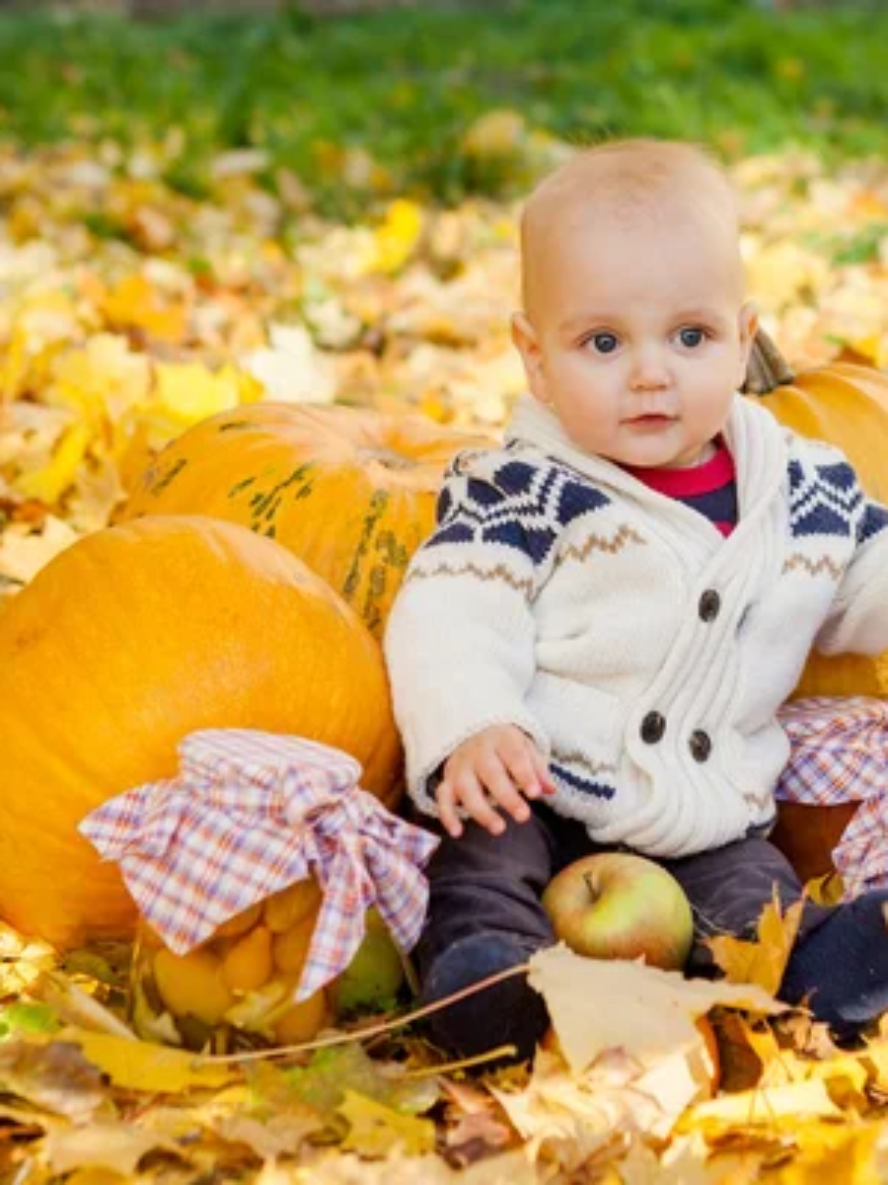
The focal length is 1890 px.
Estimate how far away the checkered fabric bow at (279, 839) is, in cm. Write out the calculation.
Edges: (180, 742), (352, 961)
Actual size: about 29.6 cm
Size in the image = sqrt((352 - 180)^2 + (961 - 742)^2) = 278 px
Depth = focal length * actual size / size in the image = 1890 * 29.6 / 278 = 201.2 cm
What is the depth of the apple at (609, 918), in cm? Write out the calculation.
Edges: (544, 909), (692, 910)
Actual size: about 16.7 cm
Size in the image = sqrt((692 - 544)^2 + (910 - 909)^2) = 148 px
Depth = focal length * actual size / size in the image = 1890 * 16.7 / 148 = 213.3 cm
